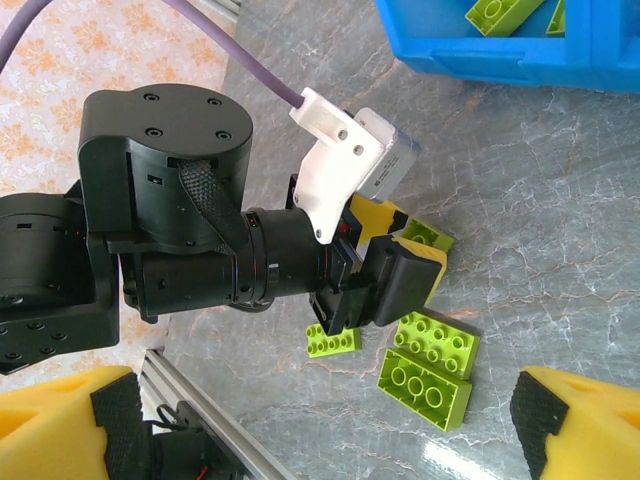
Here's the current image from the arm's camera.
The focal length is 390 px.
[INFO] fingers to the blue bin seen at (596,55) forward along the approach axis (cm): 14.6
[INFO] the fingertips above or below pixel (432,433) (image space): above
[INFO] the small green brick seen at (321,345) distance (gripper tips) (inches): 11.5
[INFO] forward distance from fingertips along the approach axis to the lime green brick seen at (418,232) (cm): 21.4
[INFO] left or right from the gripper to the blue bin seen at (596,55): right
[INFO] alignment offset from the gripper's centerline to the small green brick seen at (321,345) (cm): left: 0.3, then down: 18.6
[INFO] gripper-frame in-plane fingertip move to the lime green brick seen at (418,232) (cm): right: 7.5, then down: 6.1
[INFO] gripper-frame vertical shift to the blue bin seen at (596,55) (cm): up: 6.9
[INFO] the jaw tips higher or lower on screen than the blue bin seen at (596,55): lower
